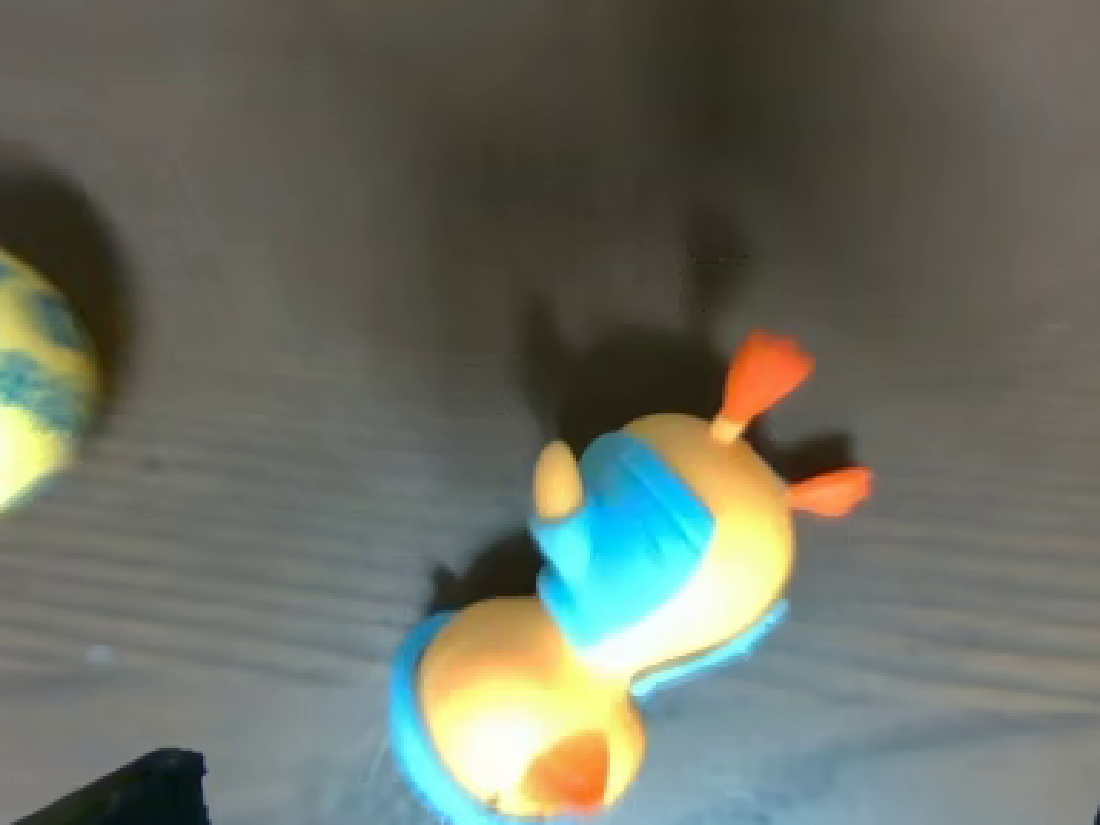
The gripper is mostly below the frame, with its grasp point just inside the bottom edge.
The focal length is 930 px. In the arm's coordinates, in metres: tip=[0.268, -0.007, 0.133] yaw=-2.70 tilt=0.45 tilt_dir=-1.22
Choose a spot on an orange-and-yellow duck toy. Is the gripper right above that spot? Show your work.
Orange-and-yellow duck toy: at (528, 674)
Spot straight below the gripper: (617, 640)
Offset right in the picture ≈ -0.018 m
Offset up in the picture ≈ -0.007 m
Picture right, in the arm's axes = (cos(yaw), sin(yaw)) = (cos(-2.70), sin(-2.70)) = (-0.904, -0.427)
Picture up, in the arm's axes = (-sin(yaw), cos(yaw)) = (0.427, -0.904)
Move = offset right × picture right + offset up × picture up = -0.018 × (-0.904, -0.427) + (-0.007) × (0.427, -0.904) = (0.013, 0.014) m
Goal = tip + move = (0.268, -0.007) + (0.013, 0.014) = (0.281, 0.007) m
Distance to move = √(0.013² + 0.014²) = 0.019 m
Lined up (within 0.02 m)? 0.019 < 0.02, so yes
